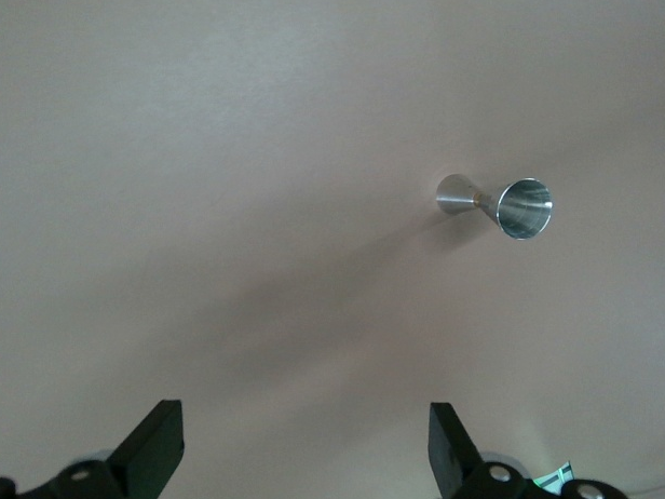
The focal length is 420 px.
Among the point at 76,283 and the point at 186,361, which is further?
the point at 186,361

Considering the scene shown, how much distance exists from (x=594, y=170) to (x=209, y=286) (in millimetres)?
427

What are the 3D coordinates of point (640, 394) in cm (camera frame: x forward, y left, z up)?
(54.6, -40.8, -19.2)

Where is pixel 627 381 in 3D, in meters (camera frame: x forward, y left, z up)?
(0.536, -0.384, -0.172)

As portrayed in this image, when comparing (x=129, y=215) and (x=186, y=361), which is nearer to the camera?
(x=129, y=215)

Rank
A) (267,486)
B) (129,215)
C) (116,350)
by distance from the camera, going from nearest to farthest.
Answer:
1. (129,215)
2. (116,350)
3. (267,486)

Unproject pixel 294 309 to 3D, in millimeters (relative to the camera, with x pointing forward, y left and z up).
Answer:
(419, 38, -60)

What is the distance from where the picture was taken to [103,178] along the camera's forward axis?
1.170 feet

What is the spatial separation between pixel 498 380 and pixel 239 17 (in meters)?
0.468

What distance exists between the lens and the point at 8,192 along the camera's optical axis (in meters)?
0.344

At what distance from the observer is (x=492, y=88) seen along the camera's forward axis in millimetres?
411

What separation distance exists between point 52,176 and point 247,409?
0.284m

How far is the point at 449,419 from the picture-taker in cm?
13.2

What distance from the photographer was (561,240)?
46.8 cm

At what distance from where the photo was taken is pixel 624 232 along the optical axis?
483mm

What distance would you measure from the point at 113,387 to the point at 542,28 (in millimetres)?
544

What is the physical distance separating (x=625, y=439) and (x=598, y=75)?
472 mm

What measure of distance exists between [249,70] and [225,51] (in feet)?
0.082

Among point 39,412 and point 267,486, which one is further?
point 267,486

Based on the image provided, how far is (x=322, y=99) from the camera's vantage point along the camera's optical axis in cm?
38.0

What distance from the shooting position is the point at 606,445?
55.3 cm

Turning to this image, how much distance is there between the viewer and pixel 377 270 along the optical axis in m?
0.429

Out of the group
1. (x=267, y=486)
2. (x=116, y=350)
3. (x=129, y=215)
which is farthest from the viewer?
(x=267, y=486)
